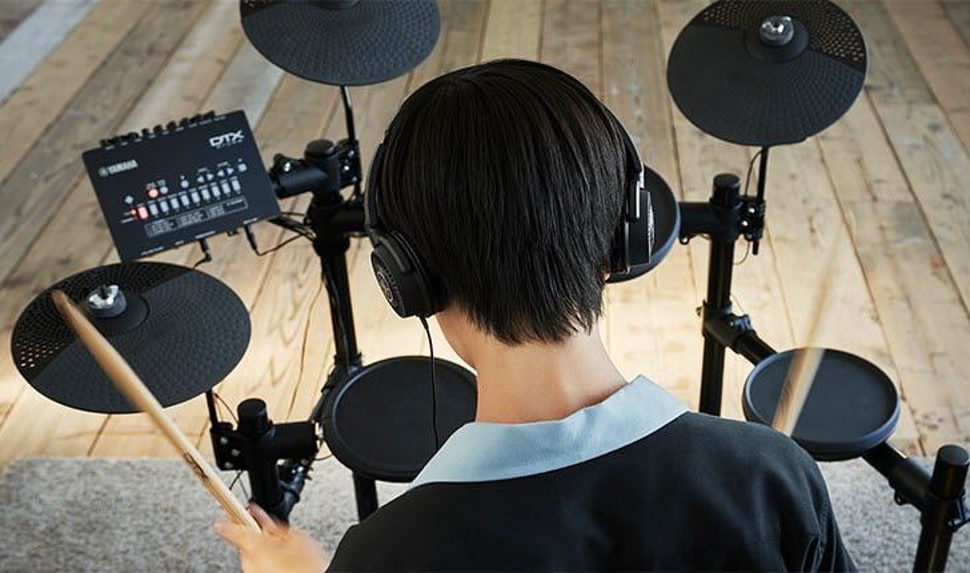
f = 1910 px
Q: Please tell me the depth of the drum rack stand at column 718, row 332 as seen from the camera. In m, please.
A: 2.48
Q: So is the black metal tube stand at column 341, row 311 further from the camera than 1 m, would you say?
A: yes
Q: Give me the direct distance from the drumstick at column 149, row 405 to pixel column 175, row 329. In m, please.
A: 0.46
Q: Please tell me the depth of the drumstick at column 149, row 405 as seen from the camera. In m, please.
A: 1.57
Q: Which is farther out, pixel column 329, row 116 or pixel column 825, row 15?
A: pixel column 329, row 116
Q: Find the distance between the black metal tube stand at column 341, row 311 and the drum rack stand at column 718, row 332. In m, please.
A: 0.49
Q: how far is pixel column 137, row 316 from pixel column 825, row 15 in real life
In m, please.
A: 0.90
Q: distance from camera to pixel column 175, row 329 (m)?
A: 2.02
